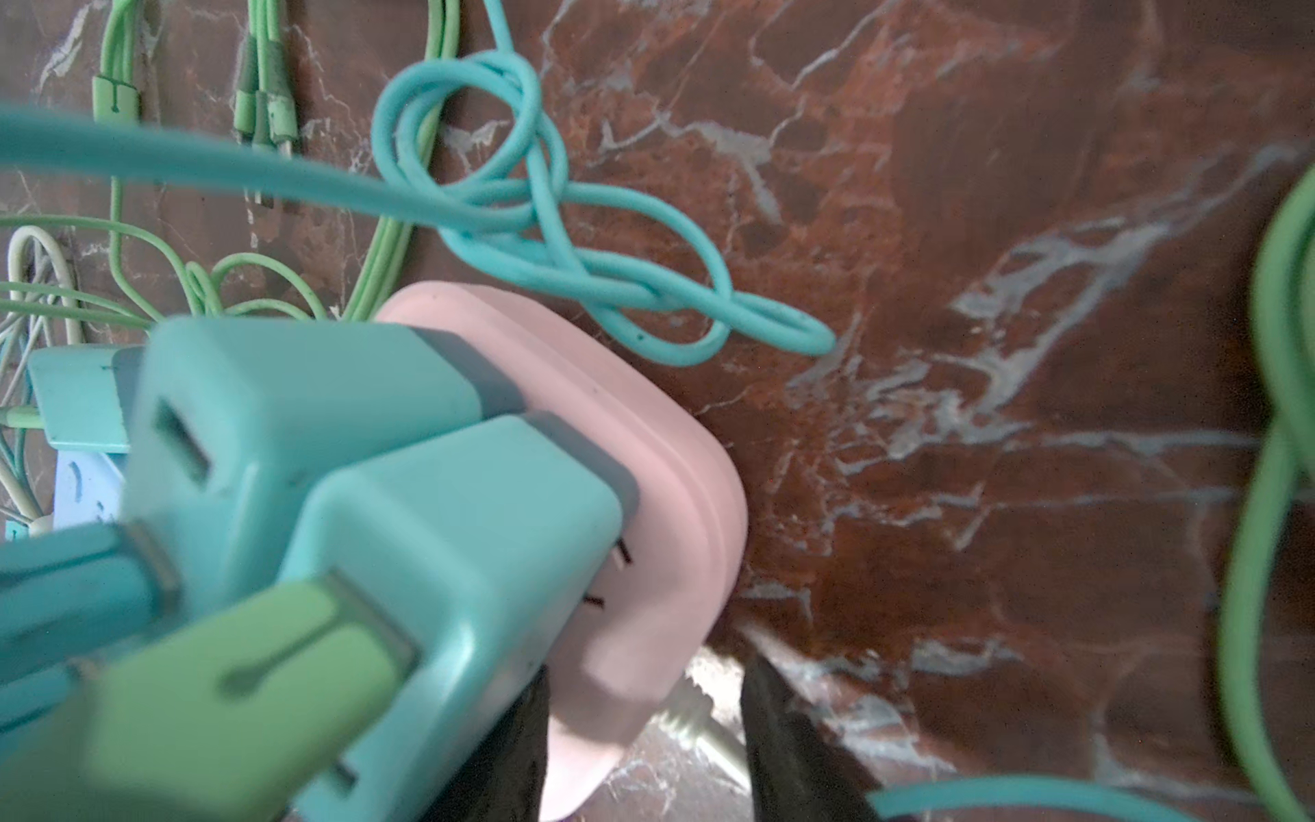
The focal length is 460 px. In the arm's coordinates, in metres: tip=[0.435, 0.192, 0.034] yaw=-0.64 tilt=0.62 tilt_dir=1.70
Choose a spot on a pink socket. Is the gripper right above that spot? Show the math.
Pink socket: pixel (677, 499)
Spot straight below the gripper: (635, 678)
Error right in the image ≈ 0.011 m
Error up in the image ≈ 0.037 m
Image right, in the arm's axes = (cos(yaw), sin(yaw)) = (cos(-0.64), sin(-0.64)) = (0.802, -0.597)
Image up, in the arm's axes = (-sin(yaw), cos(yaw)) = (0.597, 0.802)
Move = error right · image right + error up · image up = 0.011 · (0.802, -0.597) + 0.037 · (0.597, 0.802) = (0.031, 0.023) m
Goal = tip + move = (0.435, 0.192) + (0.031, 0.023) = (0.466, 0.215) m
Length of the move = √(0.031² + 0.023²) = 0.039 m
Lined up (within 0.02 m)? 0.039 ≥ 0.02, so no
